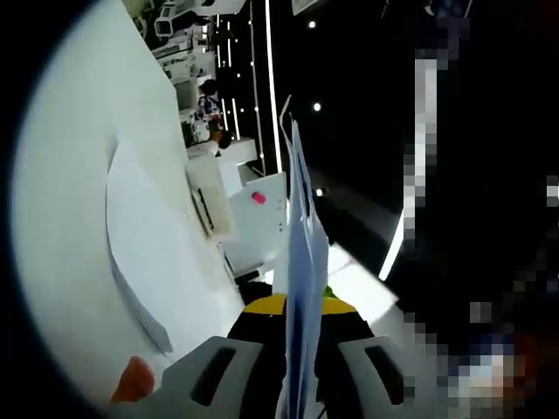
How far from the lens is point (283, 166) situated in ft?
14.901

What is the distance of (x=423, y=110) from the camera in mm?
1200

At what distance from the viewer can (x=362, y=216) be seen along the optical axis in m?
2.907

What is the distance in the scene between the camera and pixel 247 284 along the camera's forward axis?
1.481m

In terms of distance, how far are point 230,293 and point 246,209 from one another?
27.65 inches

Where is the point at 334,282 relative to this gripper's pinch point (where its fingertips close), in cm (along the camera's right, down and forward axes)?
(62.8, 111.3, 267.3)

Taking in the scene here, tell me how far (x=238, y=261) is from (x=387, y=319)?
7.099 ft

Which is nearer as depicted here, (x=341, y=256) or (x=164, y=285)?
(x=164, y=285)

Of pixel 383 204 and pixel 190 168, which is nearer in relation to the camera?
pixel 190 168

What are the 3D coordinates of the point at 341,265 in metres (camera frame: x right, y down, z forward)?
(0.804, 0.972, 3.094)

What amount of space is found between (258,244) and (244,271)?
0.325m

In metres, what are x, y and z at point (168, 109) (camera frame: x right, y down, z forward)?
(-0.423, -0.336, 0.432)

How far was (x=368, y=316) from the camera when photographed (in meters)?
2.149

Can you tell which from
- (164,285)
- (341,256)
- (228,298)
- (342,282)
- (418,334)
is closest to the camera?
(164,285)

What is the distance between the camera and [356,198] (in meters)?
2.884

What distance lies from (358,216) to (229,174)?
2442mm

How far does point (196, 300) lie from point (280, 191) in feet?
3.878

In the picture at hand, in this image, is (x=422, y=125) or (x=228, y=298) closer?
(x=228, y=298)

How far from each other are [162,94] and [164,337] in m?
0.591

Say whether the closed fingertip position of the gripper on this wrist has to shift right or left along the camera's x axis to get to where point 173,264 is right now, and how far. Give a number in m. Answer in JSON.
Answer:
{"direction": "left", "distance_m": 0.174}

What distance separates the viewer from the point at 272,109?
373.9 centimetres

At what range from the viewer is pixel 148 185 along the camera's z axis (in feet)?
0.653

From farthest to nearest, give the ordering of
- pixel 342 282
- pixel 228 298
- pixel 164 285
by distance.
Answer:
1. pixel 342 282
2. pixel 228 298
3. pixel 164 285

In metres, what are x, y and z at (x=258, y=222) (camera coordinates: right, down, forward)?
(-0.287, 0.089, 1.428)

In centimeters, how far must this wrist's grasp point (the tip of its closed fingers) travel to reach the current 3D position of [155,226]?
19.9

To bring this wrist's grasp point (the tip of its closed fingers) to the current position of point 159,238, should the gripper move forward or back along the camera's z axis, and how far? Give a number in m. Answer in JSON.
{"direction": "forward", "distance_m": 0.070}

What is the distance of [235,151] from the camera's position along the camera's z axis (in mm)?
5106
